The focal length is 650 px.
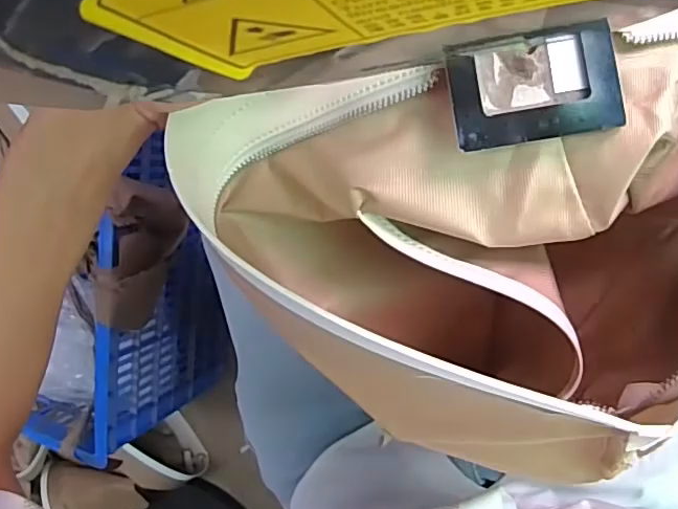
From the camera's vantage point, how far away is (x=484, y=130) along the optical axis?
22.8 cm

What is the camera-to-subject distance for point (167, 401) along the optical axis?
1.02 meters

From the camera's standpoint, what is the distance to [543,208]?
0.24 meters

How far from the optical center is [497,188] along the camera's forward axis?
24.6 centimetres

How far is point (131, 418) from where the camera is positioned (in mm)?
906

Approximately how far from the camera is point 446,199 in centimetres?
25.2
